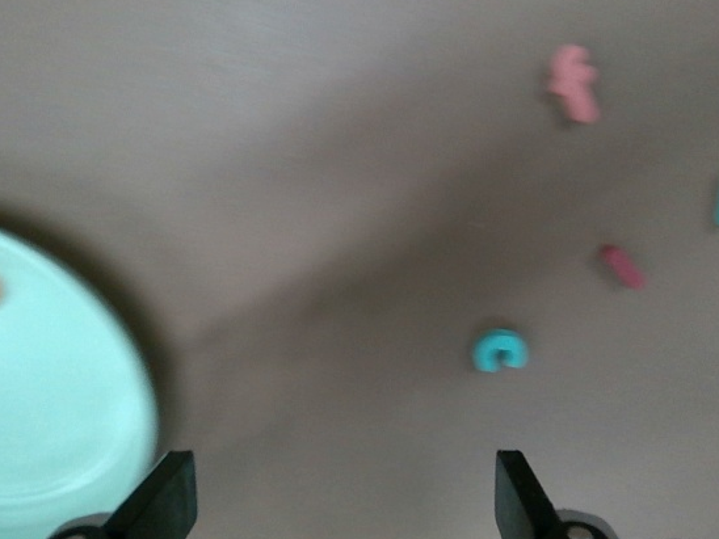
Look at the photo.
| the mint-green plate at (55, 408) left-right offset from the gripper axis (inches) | left 6.2 |
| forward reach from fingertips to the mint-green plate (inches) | 3.8 |
